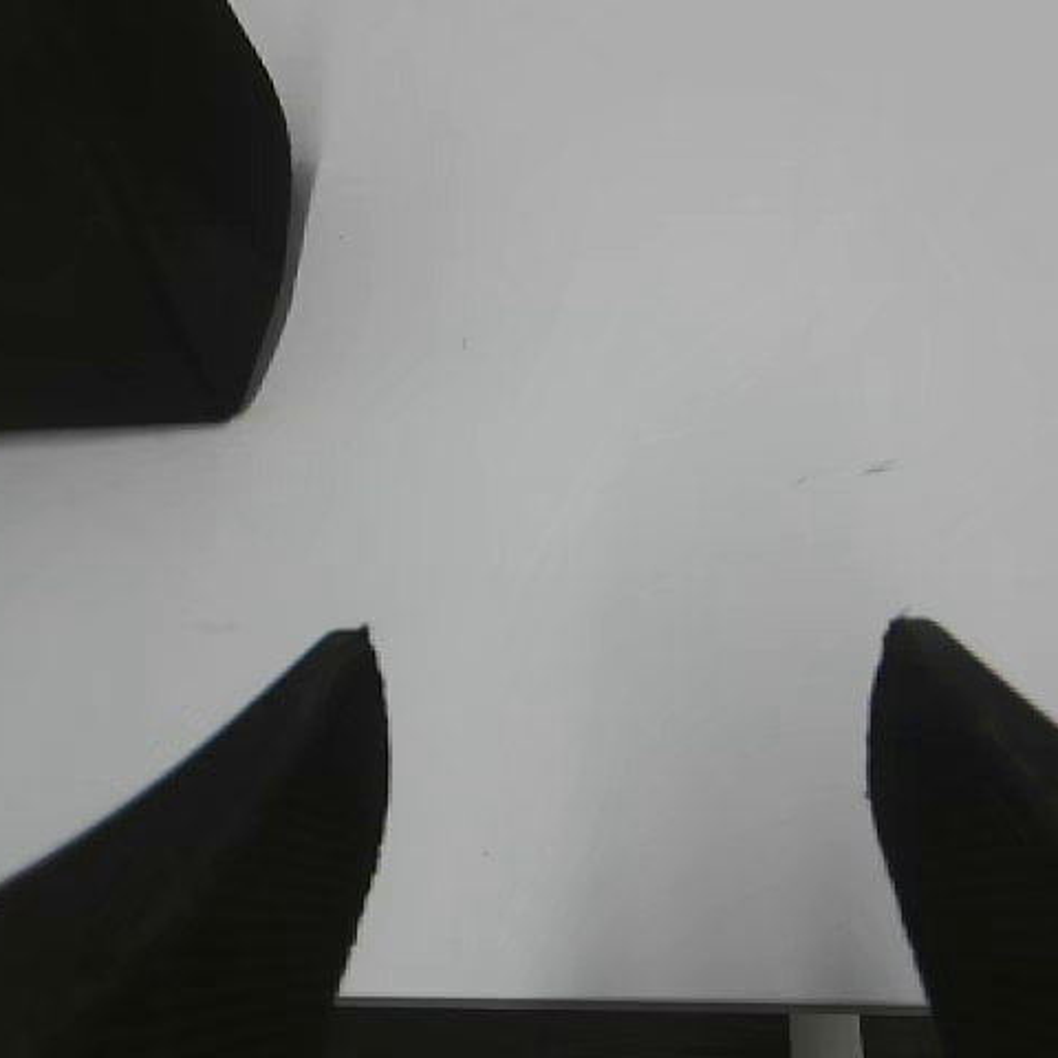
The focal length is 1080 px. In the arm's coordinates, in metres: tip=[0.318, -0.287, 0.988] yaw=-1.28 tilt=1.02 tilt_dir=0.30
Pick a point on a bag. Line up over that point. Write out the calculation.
Bag: pixel (89, 221)
Going straight down, the gripper lands at: (642, 1016)
Offset right in the image ~ -0.150 m
Offset up in the image ~ 0.190 m
Image right, in the arm's axes = (cos(yaw), sin(yaw)) = (cos(-1.28), sin(-1.28)) = (0.287, -0.958)
Image up, in the arm's axes = (-sin(yaw), cos(yaw)) = (0.958, 0.287)
Move = offset right * image right + offset up * image up = -0.150 * (0.287, -0.958) + 0.190 * (0.958, 0.287) = (0.139, 0.198) m
Target = tip + move = (0.318, -0.287) + (0.139, 0.198) = (0.457, -0.089) m
Distance to move = sqrt(0.139**2 + 0.198**2) = 0.242 m
Already lined up (within 0.02 m)? 0.242 >= 0.02, so no
